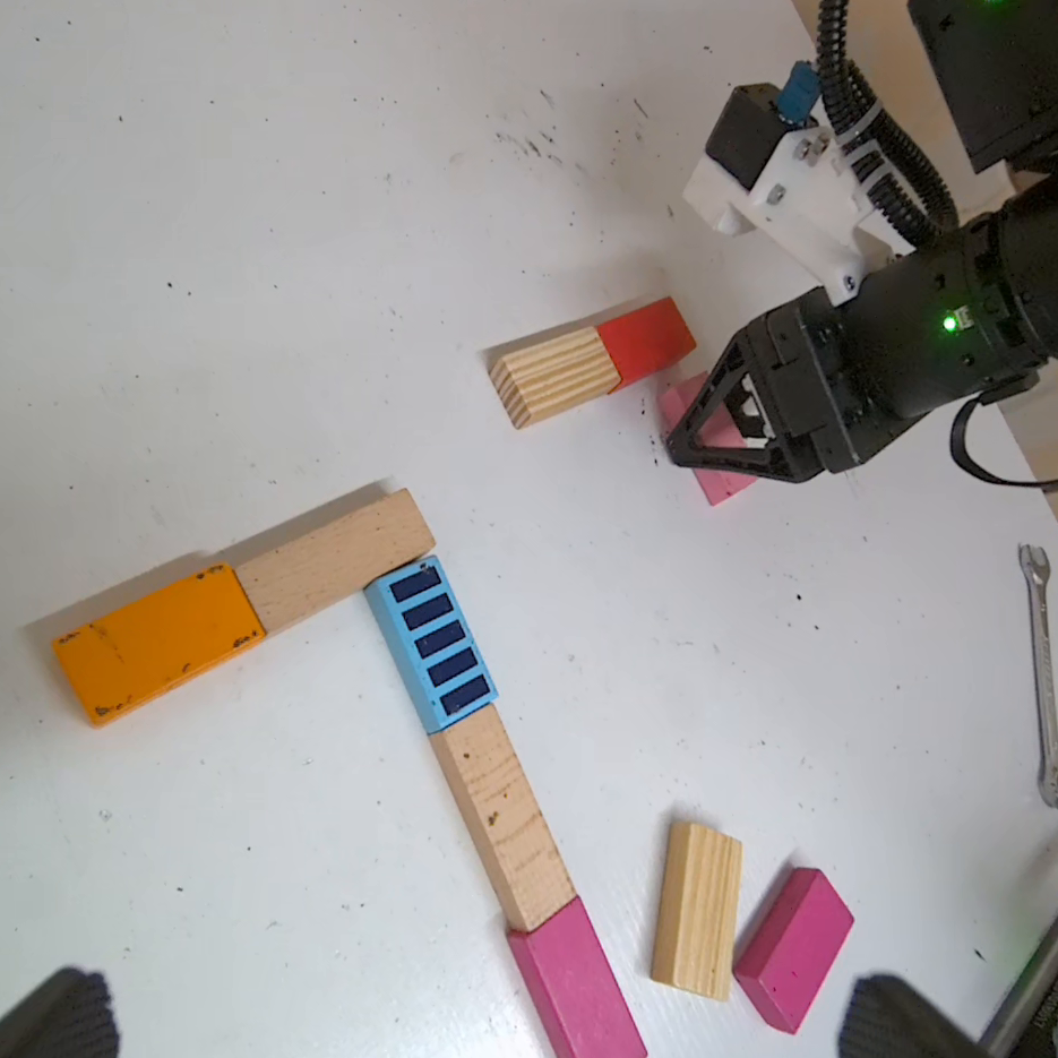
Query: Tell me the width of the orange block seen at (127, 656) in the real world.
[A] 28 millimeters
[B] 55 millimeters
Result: A
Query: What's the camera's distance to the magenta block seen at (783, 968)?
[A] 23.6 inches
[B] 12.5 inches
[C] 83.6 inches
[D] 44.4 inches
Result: B
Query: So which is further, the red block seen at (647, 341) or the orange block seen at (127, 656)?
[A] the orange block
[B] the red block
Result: B
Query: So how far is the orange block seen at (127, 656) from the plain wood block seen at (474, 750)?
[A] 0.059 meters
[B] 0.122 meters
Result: B
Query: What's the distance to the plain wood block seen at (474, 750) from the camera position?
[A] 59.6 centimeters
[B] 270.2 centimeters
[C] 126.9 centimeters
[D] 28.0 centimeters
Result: D
